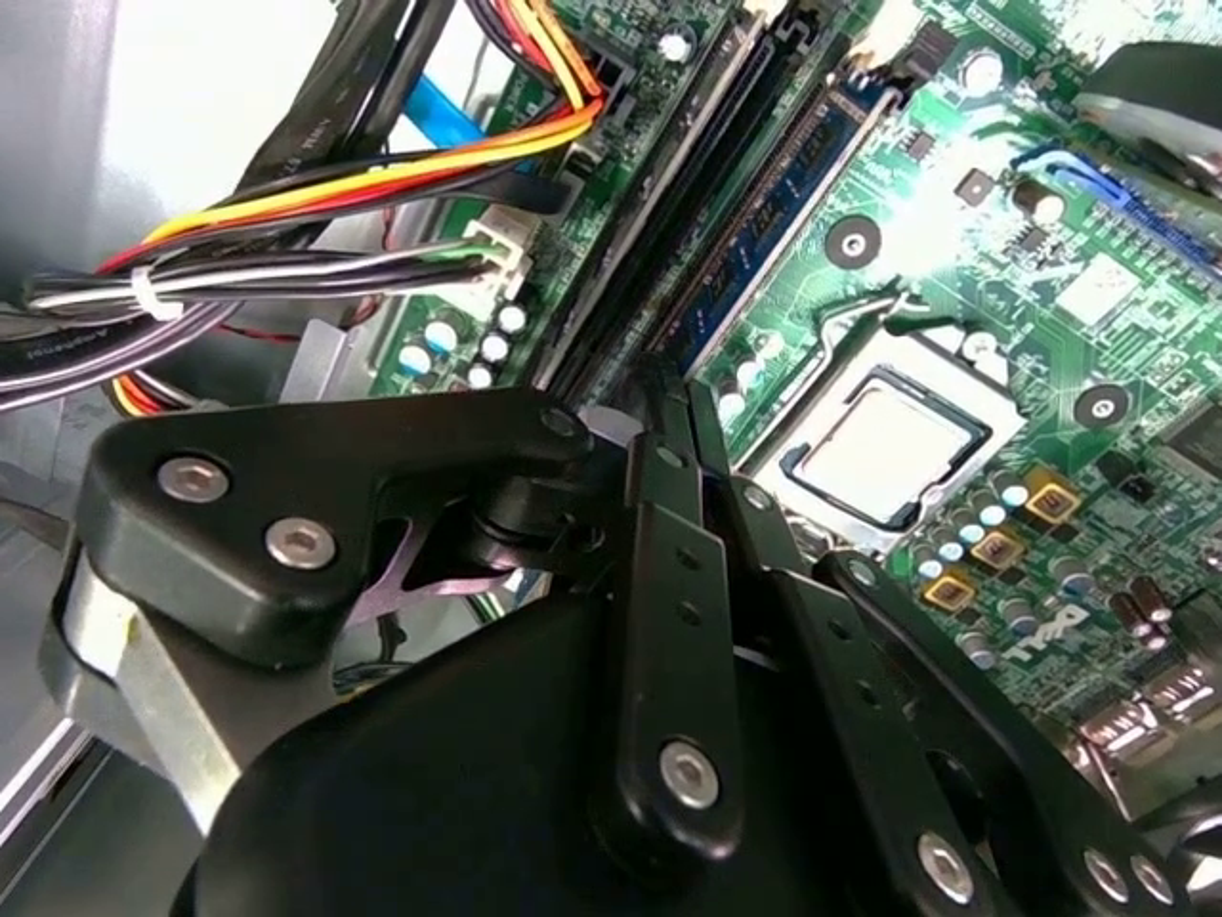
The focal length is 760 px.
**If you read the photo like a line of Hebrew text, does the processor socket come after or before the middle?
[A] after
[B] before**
B

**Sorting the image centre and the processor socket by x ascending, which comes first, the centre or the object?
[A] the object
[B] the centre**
B

